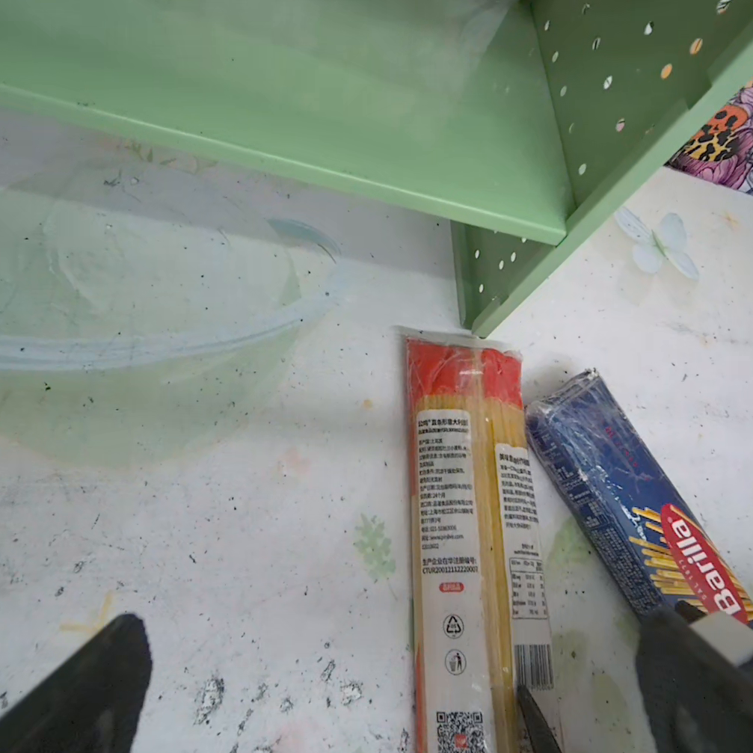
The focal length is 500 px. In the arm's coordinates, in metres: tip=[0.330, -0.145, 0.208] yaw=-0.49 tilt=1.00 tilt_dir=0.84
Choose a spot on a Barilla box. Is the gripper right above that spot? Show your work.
Barilla box: at (662, 558)
Spot straight below the gripper: (256, 650)
Error right in the image: about 0.240 m
Error up in the image: about 0.045 m
Image right, in the arm's axes = (cos(yaw), sin(yaw)) = (cos(-0.49), sin(-0.49)) = (0.882, -0.471)
Image up, in the arm's axes = (-sin(yaw), cos(yaw)) = (0.471, 0.882)
Move = error right * image right + error up * image up = 0.240 * (0.882, -0.471) + 0.045 * (0.471, 0.882) = (0.233, -0.073) m
Target = tip + move = (0.330, -0.145) + (0.233, -0.073) = (0.563, -0.218) m
Length of the move = sqrt(0.233^2 + (-0.073)^2) = 0.244 m
Lined up (within 0.02 m)? 0.244 >= 0.02, so no
